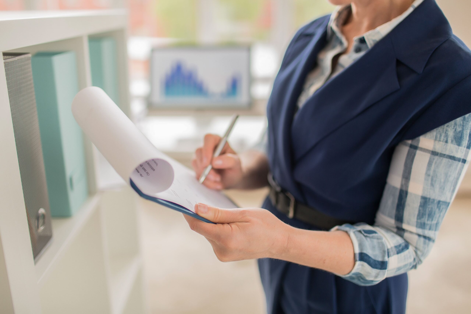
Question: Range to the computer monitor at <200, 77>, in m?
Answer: 2.569 m

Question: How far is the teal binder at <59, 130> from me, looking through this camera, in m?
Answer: 0.917 m

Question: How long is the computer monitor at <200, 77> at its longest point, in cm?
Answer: 47.3 cm

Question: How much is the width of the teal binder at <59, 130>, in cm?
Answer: 7.0 cm

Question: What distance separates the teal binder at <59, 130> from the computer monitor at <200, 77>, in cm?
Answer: 169.2 cm

